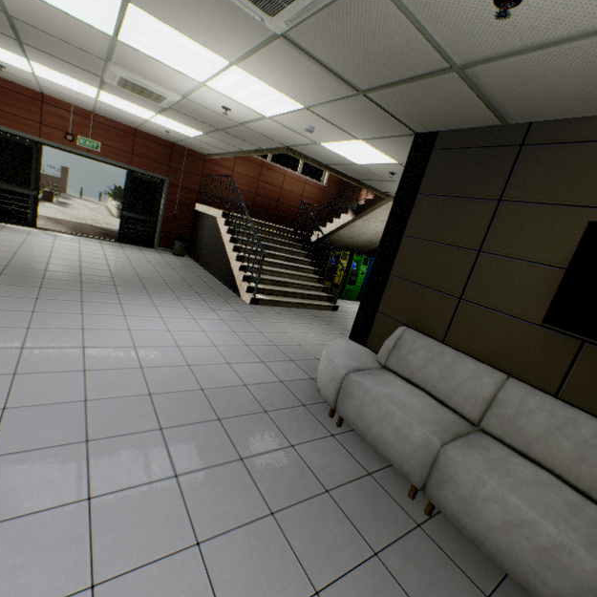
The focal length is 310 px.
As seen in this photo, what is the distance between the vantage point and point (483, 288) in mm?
2972

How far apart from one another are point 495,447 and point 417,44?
3.05m

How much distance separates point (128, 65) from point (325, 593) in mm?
5831

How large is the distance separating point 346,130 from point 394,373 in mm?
3285

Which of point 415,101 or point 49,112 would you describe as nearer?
point 415,101

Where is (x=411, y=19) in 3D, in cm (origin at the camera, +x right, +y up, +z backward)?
(73, 181, -199)

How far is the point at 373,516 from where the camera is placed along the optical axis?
7.32 ft

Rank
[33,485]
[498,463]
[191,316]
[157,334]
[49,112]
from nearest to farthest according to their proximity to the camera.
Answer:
1. [33,485]
2. [498,463]
3. [157,334]
4. [191,316]
5. [49,112]

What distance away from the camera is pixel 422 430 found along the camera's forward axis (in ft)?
7.99

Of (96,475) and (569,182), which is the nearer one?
(96,475)

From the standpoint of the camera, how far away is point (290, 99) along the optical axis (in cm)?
375

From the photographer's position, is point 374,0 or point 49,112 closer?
point 374,0

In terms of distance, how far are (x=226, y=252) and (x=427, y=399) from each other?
255 inches

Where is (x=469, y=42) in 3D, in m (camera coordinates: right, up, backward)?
(1.13, 1.69, -2.03)

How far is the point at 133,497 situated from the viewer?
74.6 inches

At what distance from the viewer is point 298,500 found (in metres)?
2.19

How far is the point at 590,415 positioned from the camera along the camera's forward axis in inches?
88.5

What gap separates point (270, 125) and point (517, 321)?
175 inches

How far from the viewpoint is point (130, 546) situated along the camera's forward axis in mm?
1630

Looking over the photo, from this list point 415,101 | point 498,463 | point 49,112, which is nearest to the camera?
point 498,463

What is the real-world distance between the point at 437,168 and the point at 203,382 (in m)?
3.53

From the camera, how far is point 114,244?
9.00 m

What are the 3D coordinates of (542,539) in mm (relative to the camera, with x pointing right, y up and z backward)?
(1426, -1410, -1779)
